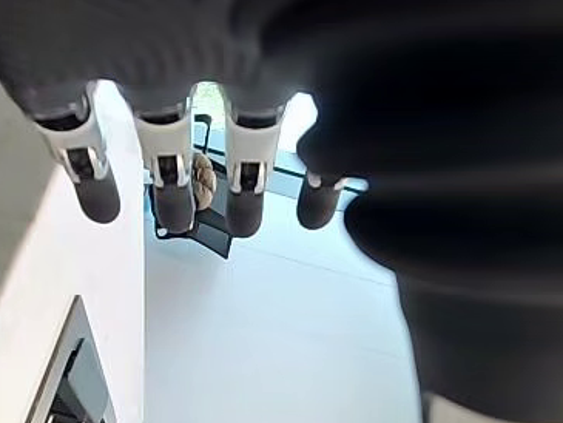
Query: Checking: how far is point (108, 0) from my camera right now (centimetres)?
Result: I'd estimate 7.2 cm.
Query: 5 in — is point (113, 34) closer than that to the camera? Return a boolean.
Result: True
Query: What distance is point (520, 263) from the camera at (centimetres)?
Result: Depth: 6.3 cm.
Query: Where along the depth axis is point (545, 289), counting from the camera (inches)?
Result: 2.5 in or so.
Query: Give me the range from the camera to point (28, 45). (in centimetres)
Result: Somewhere near 7.5 cm.
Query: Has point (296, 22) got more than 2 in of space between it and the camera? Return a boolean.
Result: True
